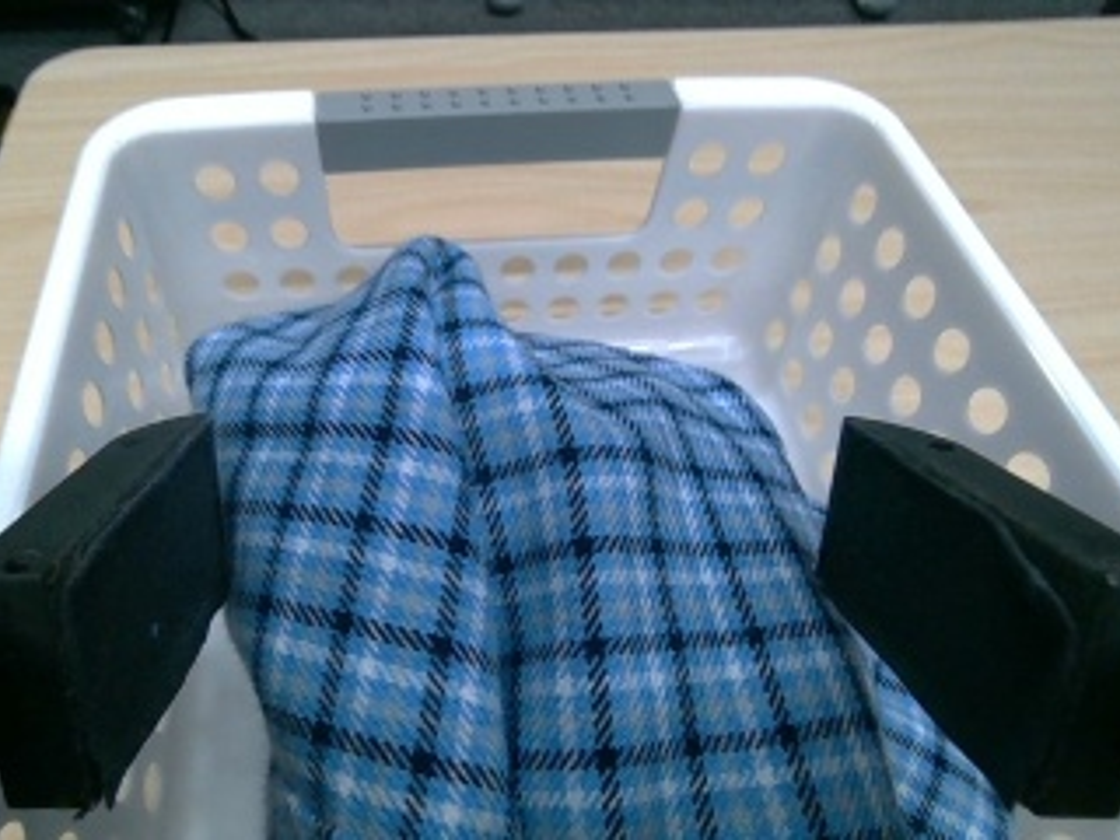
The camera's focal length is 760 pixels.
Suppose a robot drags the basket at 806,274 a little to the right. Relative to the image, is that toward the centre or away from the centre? away from the centre
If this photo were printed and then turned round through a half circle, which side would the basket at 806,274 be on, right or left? left
